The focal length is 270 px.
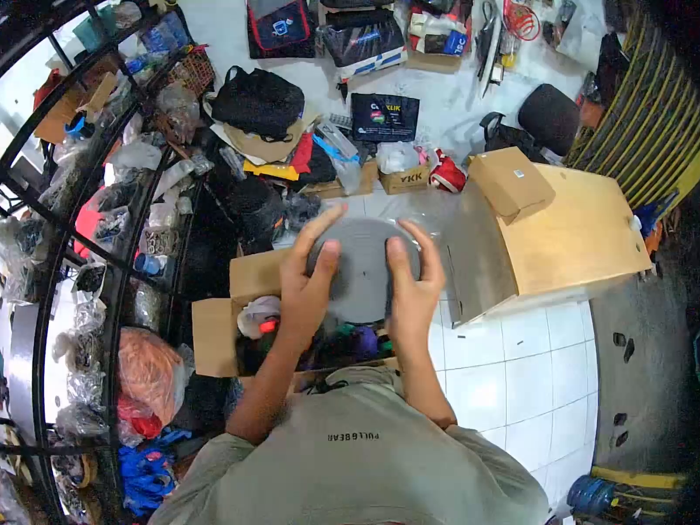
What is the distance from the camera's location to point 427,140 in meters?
1.812

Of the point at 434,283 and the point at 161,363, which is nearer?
the point at 434,283

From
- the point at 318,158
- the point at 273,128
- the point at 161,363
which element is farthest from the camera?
the point at 318,158

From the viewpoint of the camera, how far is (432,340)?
151.4cm

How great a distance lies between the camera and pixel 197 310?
814 mm

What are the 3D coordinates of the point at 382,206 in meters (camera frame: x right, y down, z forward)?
(0.228, -0.388, 1.829)

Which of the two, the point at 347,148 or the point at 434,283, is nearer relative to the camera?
the point at 434,283

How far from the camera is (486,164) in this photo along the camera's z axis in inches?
35.39

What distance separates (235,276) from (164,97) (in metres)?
0.898

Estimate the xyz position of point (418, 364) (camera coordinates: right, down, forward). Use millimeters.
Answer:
(87, 125, 313)

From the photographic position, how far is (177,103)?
0.876 metres

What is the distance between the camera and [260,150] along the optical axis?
1341 mm

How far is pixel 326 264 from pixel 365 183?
1.640 m

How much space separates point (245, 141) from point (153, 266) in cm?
84.3

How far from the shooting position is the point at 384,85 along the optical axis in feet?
4.597

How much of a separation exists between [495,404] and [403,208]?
1423 mm

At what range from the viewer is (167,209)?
0.977 meters

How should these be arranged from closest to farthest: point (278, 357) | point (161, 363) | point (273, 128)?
point (278, 357), point (161, 363), point (273, 128)

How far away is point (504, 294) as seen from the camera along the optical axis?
91.9cm

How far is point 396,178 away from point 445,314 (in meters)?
0.928

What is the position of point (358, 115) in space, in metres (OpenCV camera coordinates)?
(0.068, -0.924, 1.521)

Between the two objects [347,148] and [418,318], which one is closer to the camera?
[418,318]

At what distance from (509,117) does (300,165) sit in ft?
4.850
